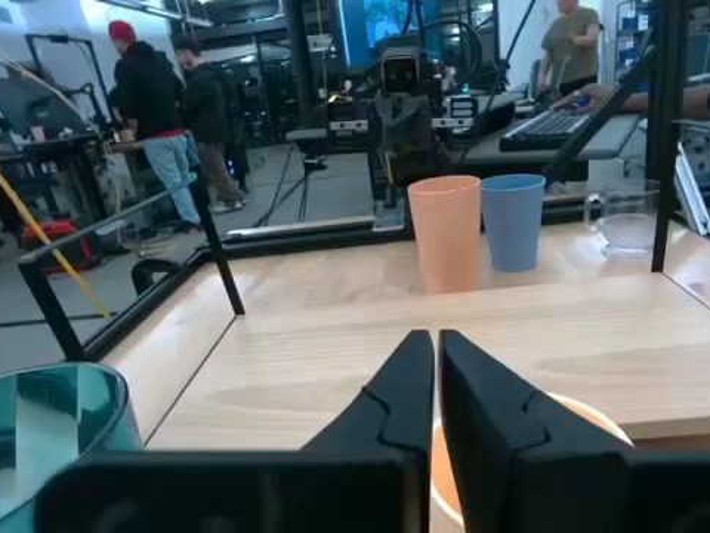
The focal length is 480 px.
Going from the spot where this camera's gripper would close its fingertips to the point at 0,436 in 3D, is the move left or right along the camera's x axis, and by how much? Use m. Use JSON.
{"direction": "left", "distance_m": 0.139}

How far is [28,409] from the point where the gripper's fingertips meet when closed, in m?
0.149

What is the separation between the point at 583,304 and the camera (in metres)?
0.383

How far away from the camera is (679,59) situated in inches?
24.16

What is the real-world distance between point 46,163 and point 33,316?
1772 millimetres

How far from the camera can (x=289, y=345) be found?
0.400 meters

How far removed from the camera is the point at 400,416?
0.215 ft

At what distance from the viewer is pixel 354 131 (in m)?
0.585

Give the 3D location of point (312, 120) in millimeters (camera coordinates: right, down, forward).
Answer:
(-104, -368, 1227)

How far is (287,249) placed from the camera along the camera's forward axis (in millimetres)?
788

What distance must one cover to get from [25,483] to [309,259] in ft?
1.881

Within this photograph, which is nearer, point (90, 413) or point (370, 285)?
point (90, 413)

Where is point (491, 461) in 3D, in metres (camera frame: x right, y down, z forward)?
(0.020, 0.028, 0.066)

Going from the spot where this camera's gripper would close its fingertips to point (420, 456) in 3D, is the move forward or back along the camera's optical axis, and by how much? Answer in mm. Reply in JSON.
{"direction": "back", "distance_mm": 52}

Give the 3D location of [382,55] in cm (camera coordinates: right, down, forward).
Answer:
(3.4, -25.5, 58.0)

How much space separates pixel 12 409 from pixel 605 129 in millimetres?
1008

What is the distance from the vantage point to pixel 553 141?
36.29 inches

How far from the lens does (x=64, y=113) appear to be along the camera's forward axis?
4.261 m

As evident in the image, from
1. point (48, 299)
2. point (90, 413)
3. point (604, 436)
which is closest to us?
point (604, 436)

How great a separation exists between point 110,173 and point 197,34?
1480 mm

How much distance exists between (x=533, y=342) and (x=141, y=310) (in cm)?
49.2

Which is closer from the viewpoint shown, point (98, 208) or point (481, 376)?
point (481, 376)

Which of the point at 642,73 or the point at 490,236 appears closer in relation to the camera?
the point at 490,236

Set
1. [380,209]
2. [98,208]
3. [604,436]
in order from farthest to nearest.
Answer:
[98,208] → [380,209] → [604,436]

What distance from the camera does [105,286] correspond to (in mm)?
3499

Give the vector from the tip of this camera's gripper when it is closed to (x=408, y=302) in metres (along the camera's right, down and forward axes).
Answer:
(0.032, 0.013, 0.332)

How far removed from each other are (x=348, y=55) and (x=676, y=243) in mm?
776
